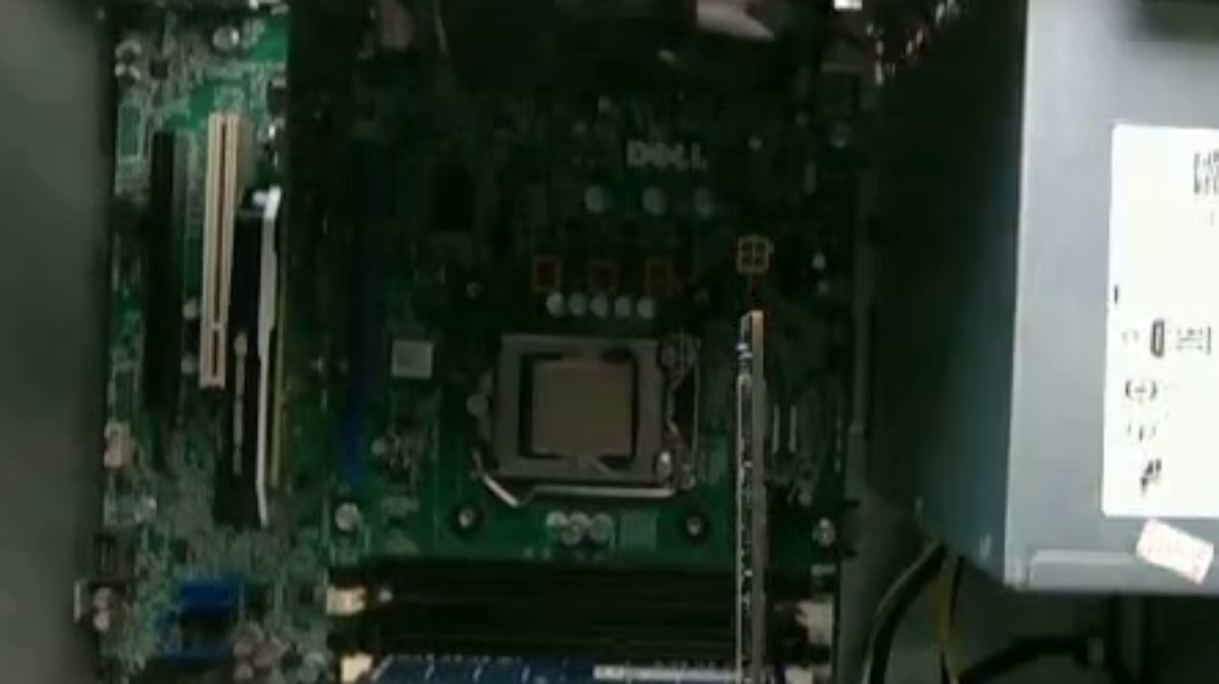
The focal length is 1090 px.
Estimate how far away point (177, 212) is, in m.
0.35
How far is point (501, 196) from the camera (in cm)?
35.8
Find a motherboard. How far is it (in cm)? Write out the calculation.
Pixel: (432, 306)
Edge pixels: (109, 373), (852, 414)
Apparent size = √((852 − 109)² + (414 − 373)²) = 744 px
True size ≈ 24.5 cm
Distance from the camera = focal length × true size ÷ apparent size = 1090 × 24.5 ÷ 744 = 35.9 cm
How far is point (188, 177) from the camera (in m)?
0.35
